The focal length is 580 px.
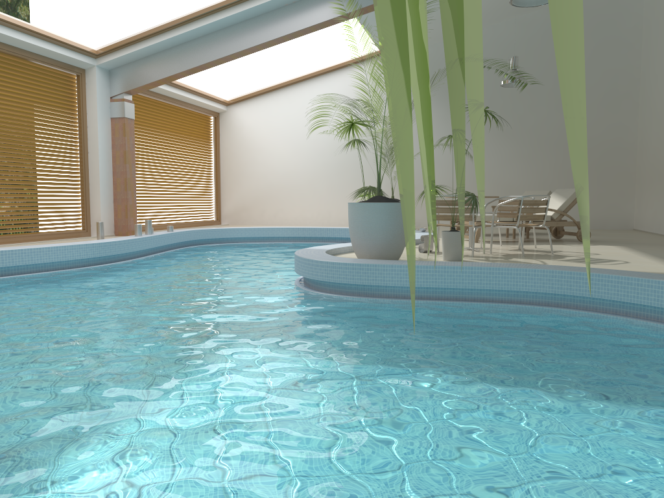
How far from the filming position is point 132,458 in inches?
81.4

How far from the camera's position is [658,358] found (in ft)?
11.1

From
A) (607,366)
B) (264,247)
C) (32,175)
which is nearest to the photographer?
(607,366)

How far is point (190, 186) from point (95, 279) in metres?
8.07

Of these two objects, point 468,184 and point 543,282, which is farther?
point 468,184

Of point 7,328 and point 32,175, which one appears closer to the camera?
point 7,328

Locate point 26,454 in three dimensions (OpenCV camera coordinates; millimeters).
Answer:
(-1117, 752, 2106)

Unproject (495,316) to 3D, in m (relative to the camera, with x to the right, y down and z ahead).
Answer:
(1.31, 0.54, 4.62)

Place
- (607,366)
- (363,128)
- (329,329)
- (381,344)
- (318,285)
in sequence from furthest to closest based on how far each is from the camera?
1. (363,128)
2. (318,285)
3. (329,329)
4. (381,344)
5. (607,366)

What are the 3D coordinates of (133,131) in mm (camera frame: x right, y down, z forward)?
(-3753, -2223, 10860)

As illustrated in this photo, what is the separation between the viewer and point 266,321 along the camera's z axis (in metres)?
4.40

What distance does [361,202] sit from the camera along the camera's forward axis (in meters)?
5.88

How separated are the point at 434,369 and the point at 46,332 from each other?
2708mm

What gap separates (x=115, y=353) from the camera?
11.5ft

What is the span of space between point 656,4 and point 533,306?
32.3 feet

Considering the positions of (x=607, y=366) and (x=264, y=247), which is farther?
(x=264, y=247)

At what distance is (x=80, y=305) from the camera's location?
507cm

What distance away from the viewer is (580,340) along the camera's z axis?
150 inches

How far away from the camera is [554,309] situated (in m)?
4.89

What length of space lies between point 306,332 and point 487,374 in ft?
4.58

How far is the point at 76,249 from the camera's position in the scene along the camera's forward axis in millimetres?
7748

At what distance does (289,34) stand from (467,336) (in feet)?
23.9

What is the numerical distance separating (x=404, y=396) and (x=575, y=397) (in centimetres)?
80
